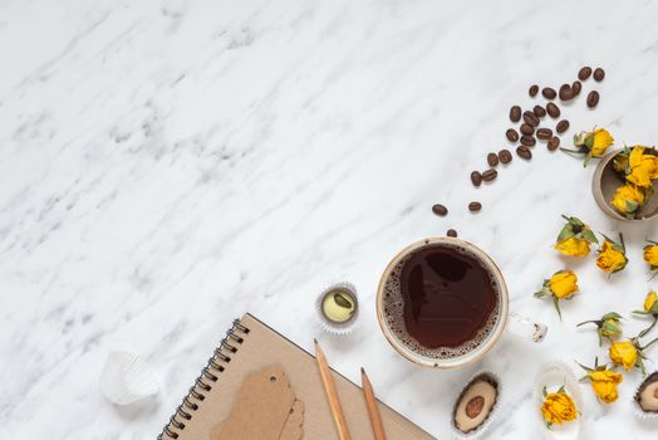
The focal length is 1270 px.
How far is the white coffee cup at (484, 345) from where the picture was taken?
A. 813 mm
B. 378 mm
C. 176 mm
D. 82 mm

A

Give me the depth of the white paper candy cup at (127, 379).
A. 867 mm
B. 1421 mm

A

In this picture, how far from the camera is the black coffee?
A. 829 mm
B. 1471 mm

A

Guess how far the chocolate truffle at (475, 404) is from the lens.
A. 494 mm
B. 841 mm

B

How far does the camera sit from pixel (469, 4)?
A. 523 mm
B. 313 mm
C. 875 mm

C

